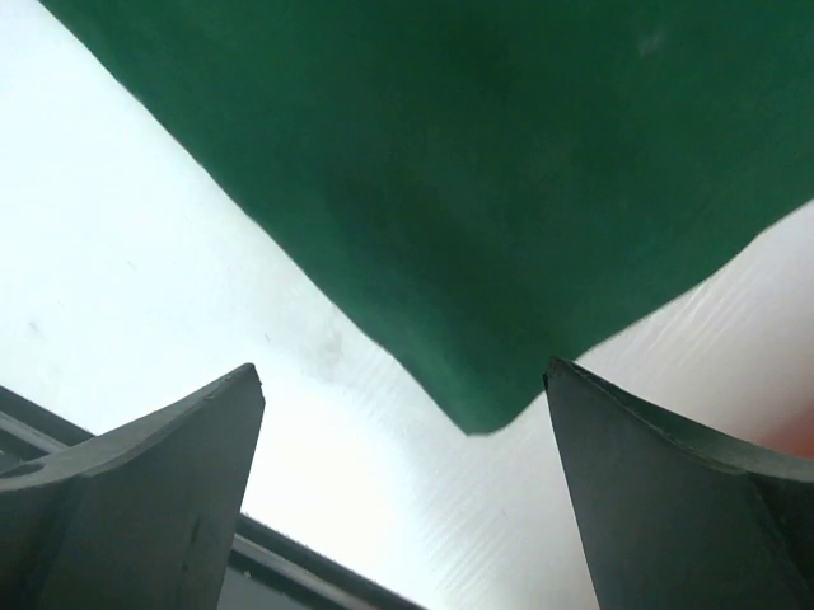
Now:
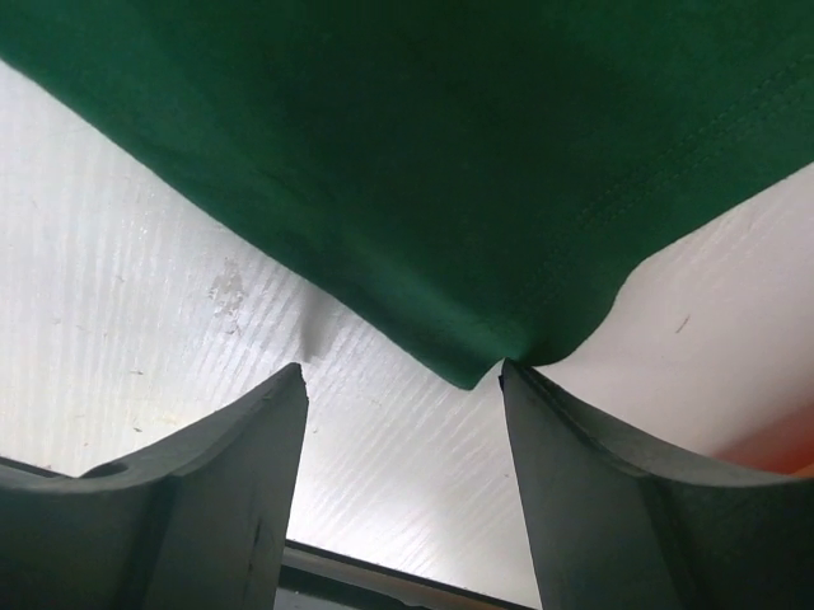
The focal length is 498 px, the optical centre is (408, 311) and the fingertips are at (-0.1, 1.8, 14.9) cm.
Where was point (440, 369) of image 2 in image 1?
[459, 416]
